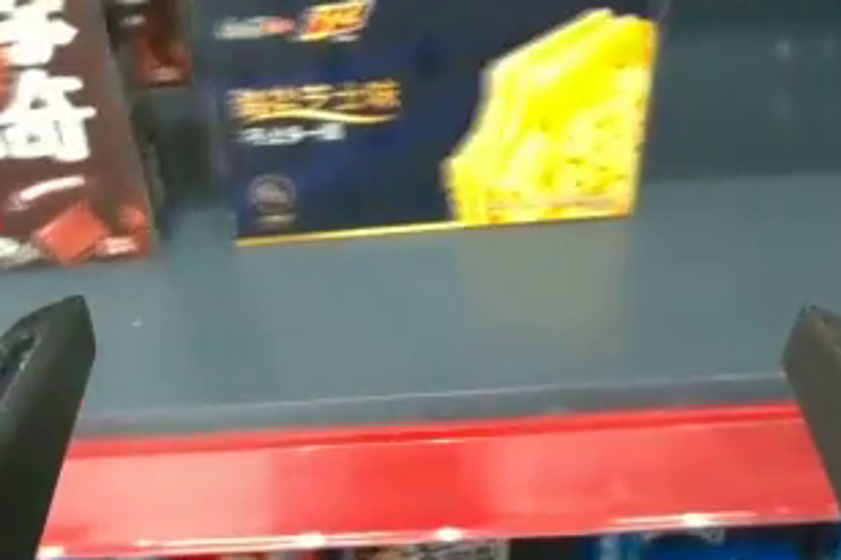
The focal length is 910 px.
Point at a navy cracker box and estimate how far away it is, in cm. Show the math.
Position in the image: (427, 66)
Edges: (200, 96), (655, 66)
Size in the image = sqrt((655 - 200)^2 + (96 - 66)^2) = 456 px
Physical size: about 16.0 cm
Distance from the camera = focal length * physical size / size in the image = 910 * 16.0 / 456 = 31.9 cm
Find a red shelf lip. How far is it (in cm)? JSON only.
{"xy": [700, 465], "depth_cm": 28.5}
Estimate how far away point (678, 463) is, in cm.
28.5
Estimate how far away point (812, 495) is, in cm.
28.5
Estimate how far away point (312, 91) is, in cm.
31.4
